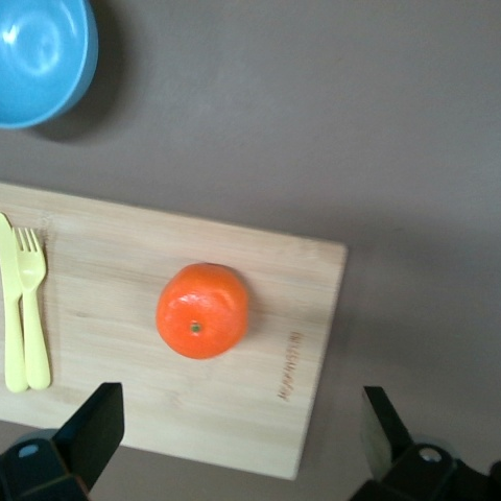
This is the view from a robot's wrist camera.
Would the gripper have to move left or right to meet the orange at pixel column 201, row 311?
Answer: left
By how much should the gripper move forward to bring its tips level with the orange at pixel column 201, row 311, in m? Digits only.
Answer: 0.140
